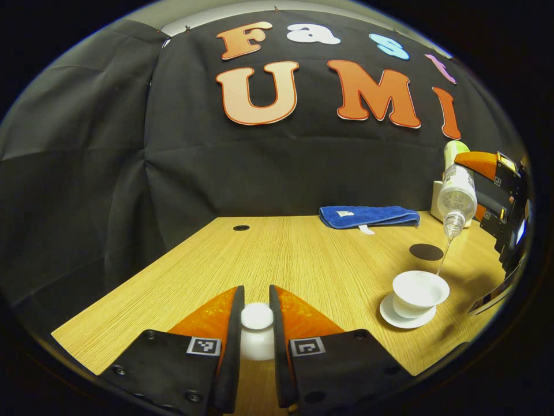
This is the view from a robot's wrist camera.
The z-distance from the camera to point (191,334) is 6.6 centimeters.
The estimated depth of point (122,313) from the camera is 16.0 centimeters.
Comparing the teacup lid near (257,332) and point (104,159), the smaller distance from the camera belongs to the teacup lid near (257,332).
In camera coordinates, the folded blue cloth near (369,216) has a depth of 60.5 centimeters.
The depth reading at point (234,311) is 9.6 centimeters.
